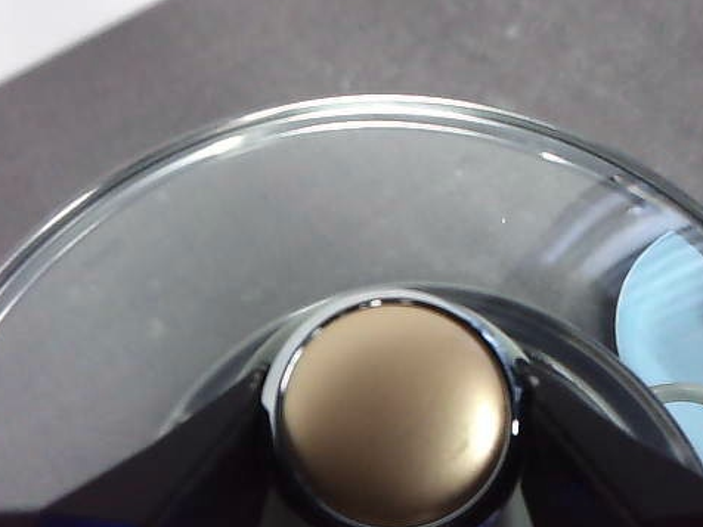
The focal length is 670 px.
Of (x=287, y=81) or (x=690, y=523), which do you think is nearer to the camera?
(x=690, y=523)

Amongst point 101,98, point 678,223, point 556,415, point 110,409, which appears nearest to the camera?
point 556,415

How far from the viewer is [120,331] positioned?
482 millimetres

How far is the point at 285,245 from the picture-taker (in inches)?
19.22

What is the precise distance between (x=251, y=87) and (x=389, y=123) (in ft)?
1.442

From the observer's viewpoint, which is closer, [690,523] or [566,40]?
[690,523]

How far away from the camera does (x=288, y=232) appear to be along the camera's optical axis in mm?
488

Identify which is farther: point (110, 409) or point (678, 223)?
point (110, 409)

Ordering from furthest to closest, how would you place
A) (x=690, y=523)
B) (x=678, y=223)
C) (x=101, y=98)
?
(x=101, y=98) > (x=678, y=223) > (x=690, y=523)

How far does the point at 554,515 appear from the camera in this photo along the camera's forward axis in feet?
0.350

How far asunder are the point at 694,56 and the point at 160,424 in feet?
1.648

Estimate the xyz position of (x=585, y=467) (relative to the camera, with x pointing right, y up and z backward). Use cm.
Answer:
(3.3, -2.8, -9.2)

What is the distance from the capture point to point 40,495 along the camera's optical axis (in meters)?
0.439

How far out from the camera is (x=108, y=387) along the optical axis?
0.468 metres

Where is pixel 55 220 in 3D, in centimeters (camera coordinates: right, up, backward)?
(-7.2, 1.1, -17.0)

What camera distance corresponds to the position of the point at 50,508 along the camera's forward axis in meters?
0.083

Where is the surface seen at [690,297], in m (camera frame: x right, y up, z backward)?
(0.230, -0.023, -0.445)

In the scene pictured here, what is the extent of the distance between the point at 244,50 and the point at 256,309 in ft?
0.893

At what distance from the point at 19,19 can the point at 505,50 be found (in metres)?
0.438

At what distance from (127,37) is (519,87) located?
0.381 m

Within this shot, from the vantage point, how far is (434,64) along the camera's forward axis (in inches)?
22.83

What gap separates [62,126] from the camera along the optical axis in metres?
0.612

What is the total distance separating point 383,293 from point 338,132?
0.292ft
